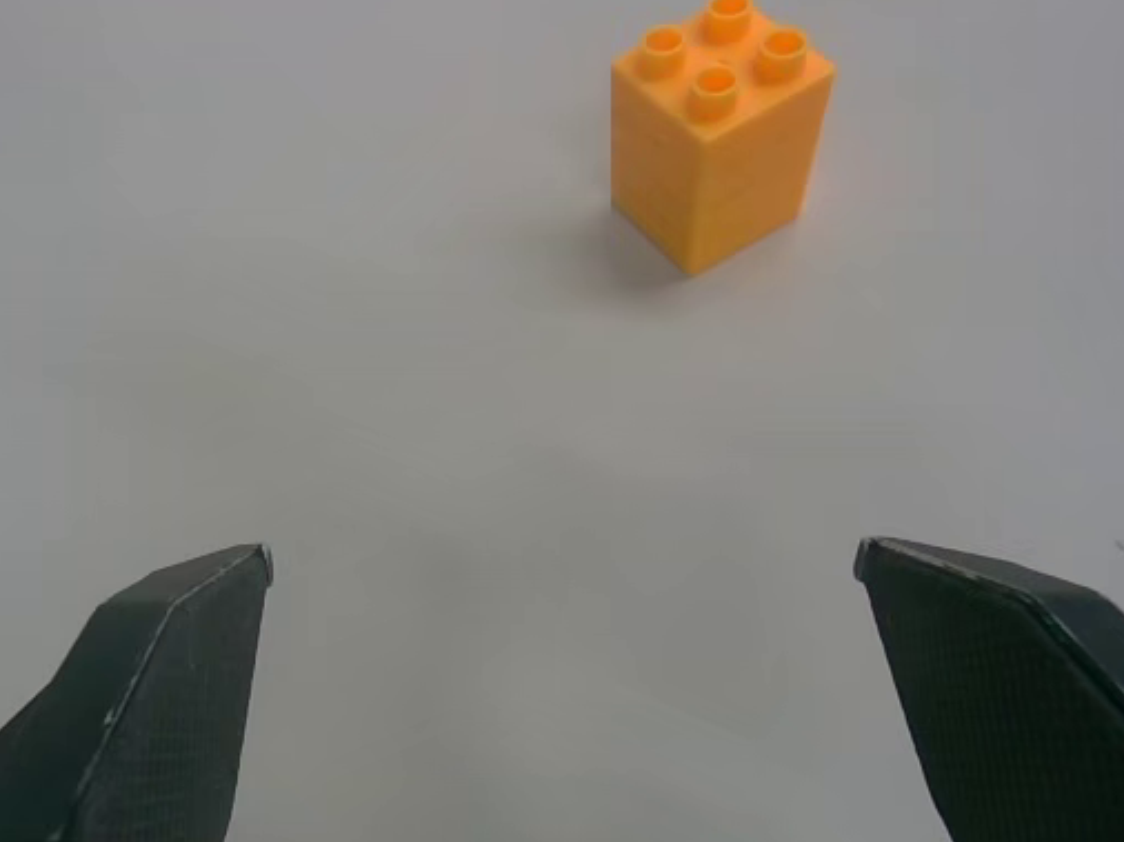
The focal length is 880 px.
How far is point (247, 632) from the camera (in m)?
0.09
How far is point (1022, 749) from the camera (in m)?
0.07
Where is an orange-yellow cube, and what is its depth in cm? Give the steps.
Pixel: (723, 92)
Edges: (629, 215), (805, 39)
Size in the image = √((805 - 629)² + (215 - 39)²) = 249 px
Actual size ≈ 4.5 cm
Distance from the camera = focal length × actual size / size in the image = 880 × 4.5 / 249 = 15.9 cm
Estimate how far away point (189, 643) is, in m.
0.07
